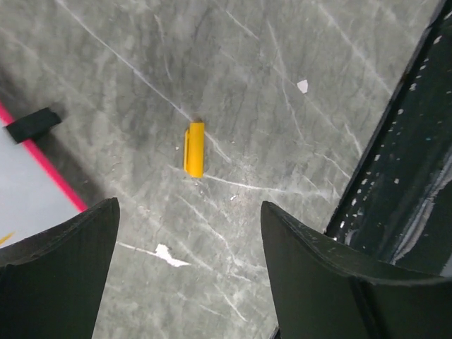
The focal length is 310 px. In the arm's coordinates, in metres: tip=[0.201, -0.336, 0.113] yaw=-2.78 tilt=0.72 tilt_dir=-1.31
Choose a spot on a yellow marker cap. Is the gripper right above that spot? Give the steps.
Yellow marker cap: pixel (194, 149)
Spot straight below the gripper: (183, 172)
Gap right in the image ≈ 0.007 m
Gap up in the image ≈ 0.020 m
Image right, in the arm's axes = (cos(yaw), sin(yaw)) = (cos(-2.78), sin(-2.78)) = (-0.935, -0.354)
Image up, in the arm's axes = (-sin(yaw), cos(yaw)) = (0.354, -0.935)
Move = gap right · image right + gap up · image up = 0.007 · (-0.935, -0.354) + 0.020 · (0.354, -0.935) = (0.001, -0.021) m
Goal = tip + move = (0.201, -0.336) + (0.001, -0.021) = (0.202, -0.357) m
Length of the move = √(0.001² + (-0.021)²) = 0.021 m
Lined up (within 0.02 m)? 0.021 ≥ 0.02, so no
